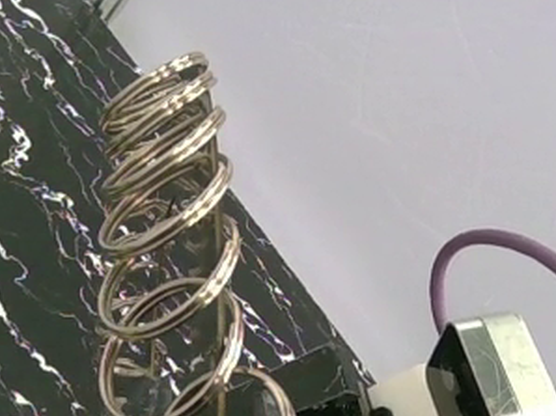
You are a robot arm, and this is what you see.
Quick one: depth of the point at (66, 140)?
The depth at the point at (66, 140) is 70.9cm.
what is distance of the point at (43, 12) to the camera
The point at (43, 12) has a depth from the camera of 83.0cm.
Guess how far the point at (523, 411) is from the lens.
From the lens, the point at (523, 411) is about 21.7cm away.
